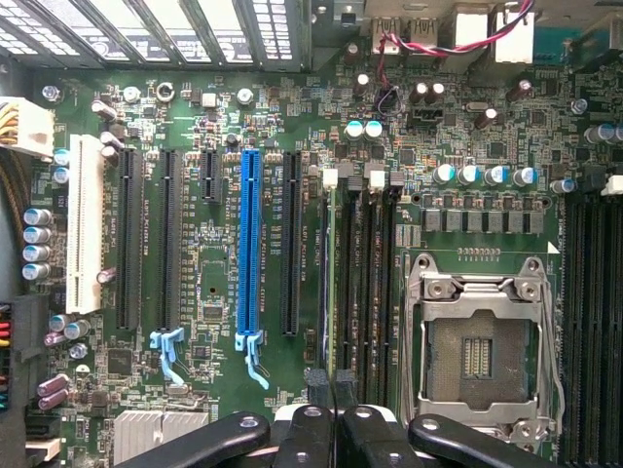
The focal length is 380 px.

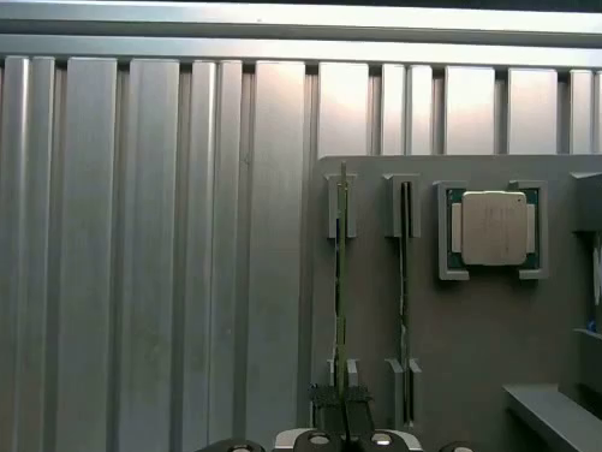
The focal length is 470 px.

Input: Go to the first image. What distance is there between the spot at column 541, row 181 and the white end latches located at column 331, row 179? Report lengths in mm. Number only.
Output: 111
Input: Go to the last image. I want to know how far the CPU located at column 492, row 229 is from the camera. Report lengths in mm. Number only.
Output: 270
